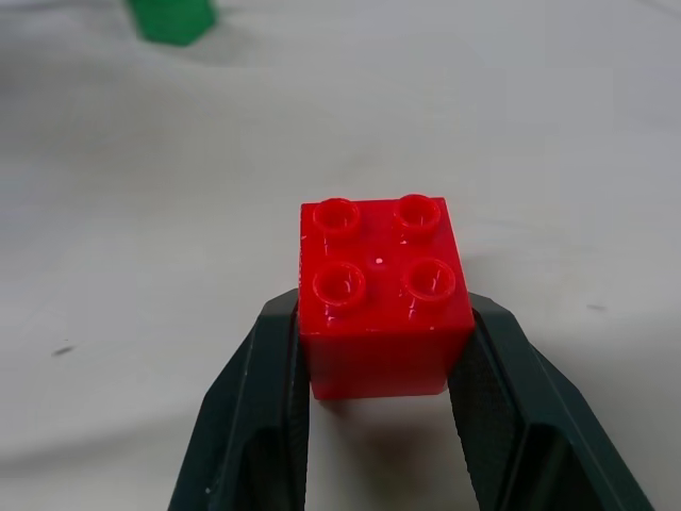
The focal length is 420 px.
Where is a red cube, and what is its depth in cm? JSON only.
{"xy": [386, 324], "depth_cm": 7.2}
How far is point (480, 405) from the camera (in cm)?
7.0
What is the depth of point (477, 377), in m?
0.071
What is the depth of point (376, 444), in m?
0.089
